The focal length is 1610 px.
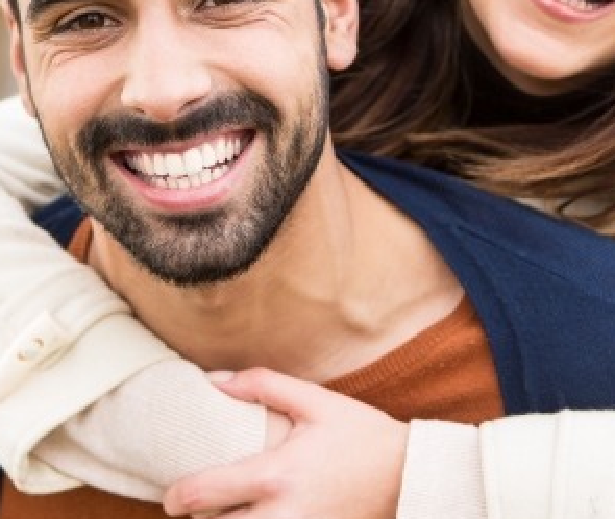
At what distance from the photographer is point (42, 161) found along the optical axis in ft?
7.66

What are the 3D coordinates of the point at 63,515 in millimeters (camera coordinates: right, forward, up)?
(-313, 2100, -328)

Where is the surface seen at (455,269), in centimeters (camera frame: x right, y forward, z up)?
(18, 200, -1)

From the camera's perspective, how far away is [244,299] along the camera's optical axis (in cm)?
200

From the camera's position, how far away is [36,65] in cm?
188

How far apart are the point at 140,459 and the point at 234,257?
259mm

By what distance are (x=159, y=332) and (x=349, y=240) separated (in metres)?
0.27

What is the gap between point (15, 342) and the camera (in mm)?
1896

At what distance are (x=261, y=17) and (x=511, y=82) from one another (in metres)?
0.71

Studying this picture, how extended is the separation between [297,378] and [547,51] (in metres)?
0.61

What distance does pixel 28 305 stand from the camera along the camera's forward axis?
6.40 ft

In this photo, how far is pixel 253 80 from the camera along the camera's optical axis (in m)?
1.82

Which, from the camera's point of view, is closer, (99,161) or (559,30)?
(99,161)

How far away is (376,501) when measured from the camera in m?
1.82

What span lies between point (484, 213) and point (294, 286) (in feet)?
0.87

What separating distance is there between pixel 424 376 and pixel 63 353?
0.44 m

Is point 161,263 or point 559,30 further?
point 559,30

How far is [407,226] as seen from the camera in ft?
6.81

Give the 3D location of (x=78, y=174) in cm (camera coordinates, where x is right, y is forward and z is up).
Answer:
(-27, 187, 10)

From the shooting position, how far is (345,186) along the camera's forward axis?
2.06m

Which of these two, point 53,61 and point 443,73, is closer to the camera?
point 53,61
